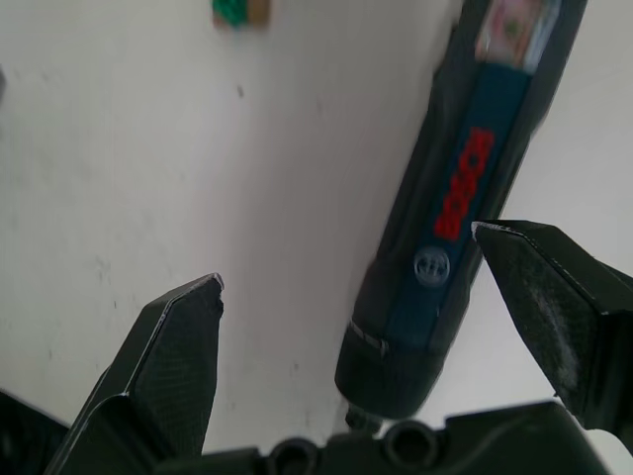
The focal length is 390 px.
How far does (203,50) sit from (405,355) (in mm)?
155

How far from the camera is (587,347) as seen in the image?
0.064 meters

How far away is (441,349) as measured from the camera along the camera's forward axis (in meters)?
0.129

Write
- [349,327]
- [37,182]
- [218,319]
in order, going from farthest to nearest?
1. [37,182]
2. [349,327]
3. [218,319]

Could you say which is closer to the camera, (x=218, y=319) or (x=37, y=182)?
(x=218, y=319)

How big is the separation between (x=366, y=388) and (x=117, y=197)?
0.480 feet

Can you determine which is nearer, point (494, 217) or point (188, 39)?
point (494, 217)

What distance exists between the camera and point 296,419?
0.183 meters

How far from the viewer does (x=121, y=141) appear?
0.186 meters

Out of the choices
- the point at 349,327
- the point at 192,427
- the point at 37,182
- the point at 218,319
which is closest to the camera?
the point at 192,427

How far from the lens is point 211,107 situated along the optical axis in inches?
6.94

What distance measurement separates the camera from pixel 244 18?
160 mm

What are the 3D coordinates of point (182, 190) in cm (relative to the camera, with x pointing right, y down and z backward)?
(-6.4, -2.1, -18.2)

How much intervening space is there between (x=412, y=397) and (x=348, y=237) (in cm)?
6.9

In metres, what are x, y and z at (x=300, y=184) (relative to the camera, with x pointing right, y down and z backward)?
(-0.008, -0.022, -0.171)

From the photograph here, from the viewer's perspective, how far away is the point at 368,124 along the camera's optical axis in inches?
6.46

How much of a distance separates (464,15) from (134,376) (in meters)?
0.140

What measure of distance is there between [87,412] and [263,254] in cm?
12.3

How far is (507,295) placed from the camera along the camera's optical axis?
91mm

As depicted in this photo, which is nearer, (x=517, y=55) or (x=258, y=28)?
(x=517, y=55)

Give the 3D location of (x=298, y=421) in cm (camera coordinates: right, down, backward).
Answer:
(-1.0, 8.8, -18.3)

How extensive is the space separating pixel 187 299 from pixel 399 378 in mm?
84

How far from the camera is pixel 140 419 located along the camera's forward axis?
0.063 m
